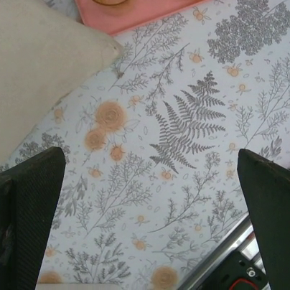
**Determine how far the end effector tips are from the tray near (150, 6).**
approximately 31.5 cm

